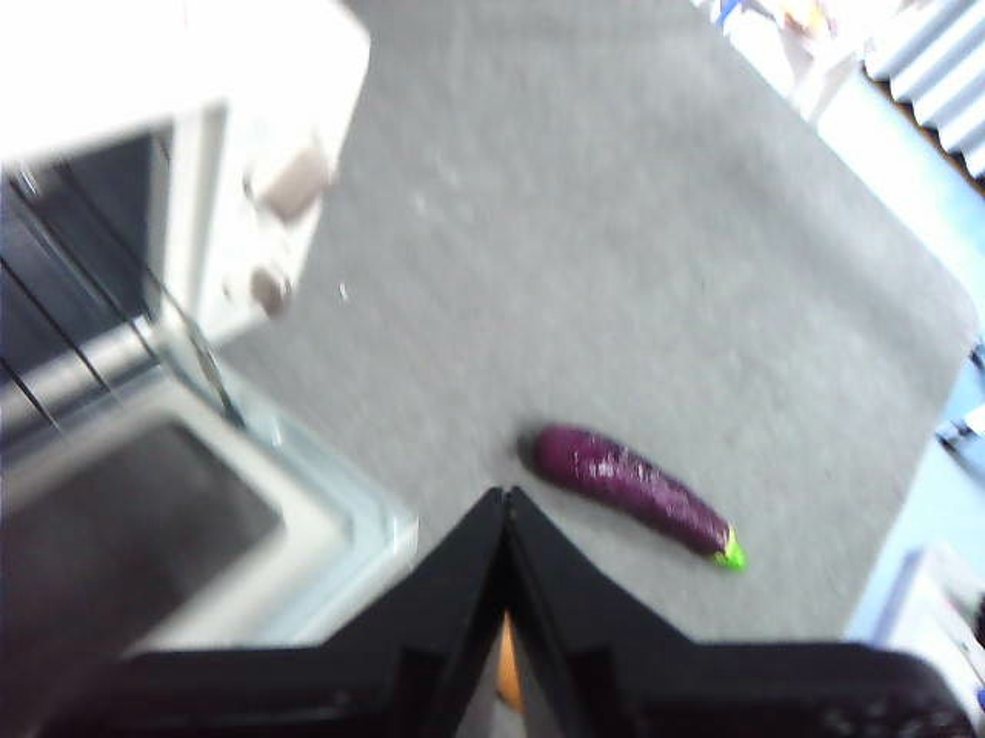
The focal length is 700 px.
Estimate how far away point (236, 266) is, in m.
0.317
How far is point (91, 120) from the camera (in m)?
0.199
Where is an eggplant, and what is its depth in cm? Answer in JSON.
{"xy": [579, 460], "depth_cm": 43.2}
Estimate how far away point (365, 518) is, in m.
0.391
